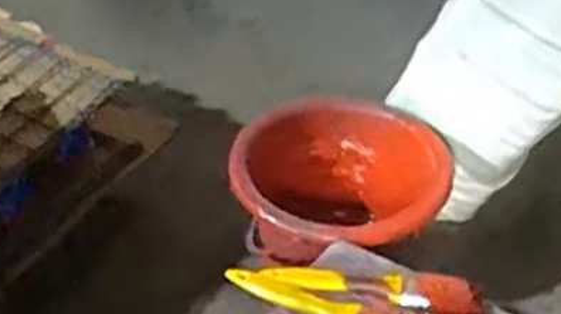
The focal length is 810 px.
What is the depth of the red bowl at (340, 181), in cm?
84.8
